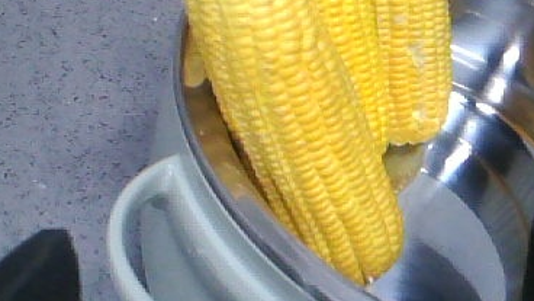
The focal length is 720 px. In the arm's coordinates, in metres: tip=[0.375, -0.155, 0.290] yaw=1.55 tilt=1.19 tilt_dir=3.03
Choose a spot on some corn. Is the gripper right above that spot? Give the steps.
Corn: at (276, 67)
Where the gripper would land: below the picture
Error right in the picture ≈ 0.004 m
Error up in the picture ≈ 0.111 m
Picture right, in the arm's axes = (cos(yaw), sin(yaw)) = (cos(1.55), sin(1.55)) = (0.021, 1.000)
Picture up, in the arm's axes = (-sin(yaw), cos(yaw)) = (-1.000, 0.021)
Move = error right * picture right + error up * picture up = 0.004 * (0.021, 1.000) + 0.111 * (-1.000, 0.021) = (-0.111, 0.006) m
New position = tip + move = (0.375, -0.155) + (-0.111, 0.006) = (0.264, -0.149) m
Distance to move = sqrt((-0.111)^2 + 0.006^2) = 0.111 m
Lined up (within 0.02 m)? 0.111 >= 0.02, so no
